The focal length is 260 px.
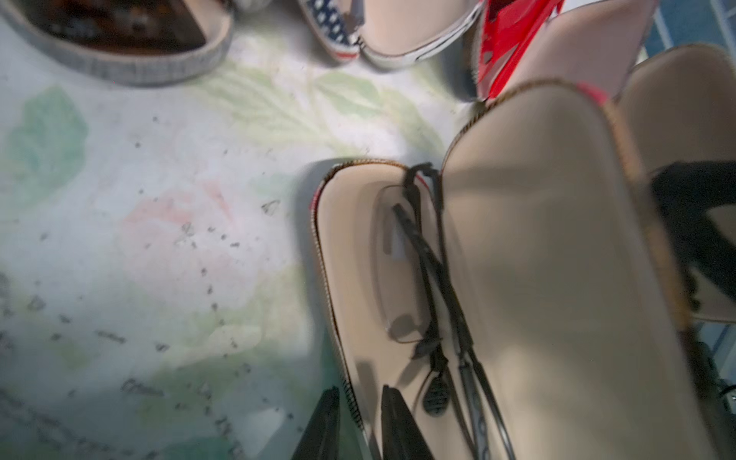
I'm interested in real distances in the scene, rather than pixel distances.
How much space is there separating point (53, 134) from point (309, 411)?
11.9 cm

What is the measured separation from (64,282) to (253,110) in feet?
0.263

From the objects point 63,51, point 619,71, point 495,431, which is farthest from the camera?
point 619,71

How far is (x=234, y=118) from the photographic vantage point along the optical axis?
101 millimetres

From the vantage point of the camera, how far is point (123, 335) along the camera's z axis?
7.9 centimetres

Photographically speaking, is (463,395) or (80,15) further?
(463,395)

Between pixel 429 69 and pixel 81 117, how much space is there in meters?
0.156

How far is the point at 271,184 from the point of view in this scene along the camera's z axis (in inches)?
4.07

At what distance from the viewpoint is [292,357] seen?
9.7cm

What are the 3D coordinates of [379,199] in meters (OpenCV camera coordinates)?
(0.008, -0.018, 0.115)

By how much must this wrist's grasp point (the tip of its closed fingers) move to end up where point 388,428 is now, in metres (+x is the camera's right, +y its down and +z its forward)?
(0.008, 0.000, -0.020)

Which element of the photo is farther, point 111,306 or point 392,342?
point 392,342

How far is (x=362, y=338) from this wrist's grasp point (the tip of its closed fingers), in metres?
0.017

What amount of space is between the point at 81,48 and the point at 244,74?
1.91 inches

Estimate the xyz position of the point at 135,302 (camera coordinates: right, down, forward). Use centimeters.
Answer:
(-7.1, 1.7, 8.1)

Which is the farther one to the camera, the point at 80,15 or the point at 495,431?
the point at 495,431

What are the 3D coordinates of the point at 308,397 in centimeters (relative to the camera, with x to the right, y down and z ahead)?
(-2.0, 5.4, 9.8)

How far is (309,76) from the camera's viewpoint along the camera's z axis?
117mm

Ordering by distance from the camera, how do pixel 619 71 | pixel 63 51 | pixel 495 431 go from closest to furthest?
pixel 63 51
pixel 495 431
pixel 619 71

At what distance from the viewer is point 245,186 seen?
0.099m

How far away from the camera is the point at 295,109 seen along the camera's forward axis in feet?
0.368

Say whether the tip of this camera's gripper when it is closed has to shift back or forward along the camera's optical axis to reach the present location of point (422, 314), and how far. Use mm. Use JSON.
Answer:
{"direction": "forward", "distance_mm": 18}

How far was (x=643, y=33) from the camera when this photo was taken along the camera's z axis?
13.8cm

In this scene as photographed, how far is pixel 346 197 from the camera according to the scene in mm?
109

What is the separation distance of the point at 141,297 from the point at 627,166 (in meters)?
0.141

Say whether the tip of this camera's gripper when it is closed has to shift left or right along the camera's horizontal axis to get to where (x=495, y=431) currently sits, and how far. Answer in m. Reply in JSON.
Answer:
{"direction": "right", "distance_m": 0.048}

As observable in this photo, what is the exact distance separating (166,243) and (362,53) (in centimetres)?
12.0
